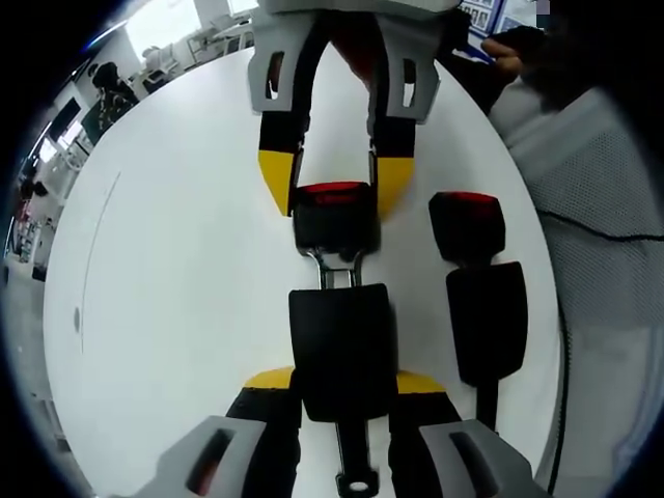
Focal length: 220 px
Input: Could you estimate how far the surface at (222, 129) is from the camera? (in centimetres) Number only.
Output: 18.8
Input: Camera-wise, the surface at (196, 168) or the surface at (175, 393), which is closer?
Output: surface at (175, 393)
Input: What's the range from the camera to the surface at (328, 441)? (in centimetres) Number only.
Output: 10.9
Input: Tell me which of the surface at (211, 170) and the surface at (222, 340) is more distant from the lens.
Output: surface at (211, 170)
Input: depth from camera for the surface at (303, 219)
(in centimetres) Number only.
Output: 12.7
Input: Taking depth into account, what's the distance between the surface at (222, 340) and the surface at (328, 441)? (in centimetres) Number only.
Output: 9.8
